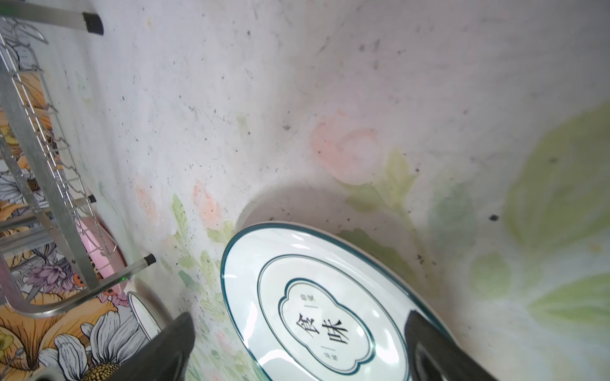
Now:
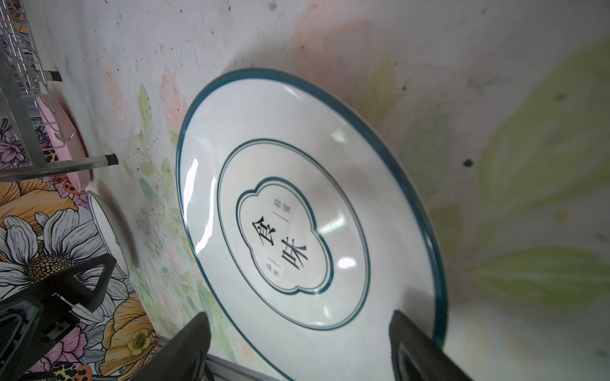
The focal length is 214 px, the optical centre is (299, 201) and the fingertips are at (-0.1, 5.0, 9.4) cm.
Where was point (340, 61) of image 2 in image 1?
[355, 158]
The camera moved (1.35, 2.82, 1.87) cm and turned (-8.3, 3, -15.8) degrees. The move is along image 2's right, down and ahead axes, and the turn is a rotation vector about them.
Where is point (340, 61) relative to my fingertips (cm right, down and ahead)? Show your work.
In image 1: (355, 158)
Lens distortion: small
With the camera's turn undone = (355, 158) rotated by (8.3, -3, 15.8) degrees = (359, 142)
Shift in y = 142 - 61 = 81 px
Pixels from centre = 142 - 201 = -59 px
Depth = (focal length × move down - pixels from centre × move ahead) / shift = (214 × 2.82 - (-59) × 1.87) / 81 = (603.48 - (-110.33)) / 81 = 713.81 / 81 = 8.8 cm
Right of the camera ≈ 1.7 cm
Down from the camera ≈ -5.4 cm
From the fingertips = (right, down, depth) - fingertips = (1.7, -5.4, 8.8) - (-0.1, 5.0, 9.4) = (1.8, -10.4, -0.6) cm
If I closed now, would that point be between the fingertips? no
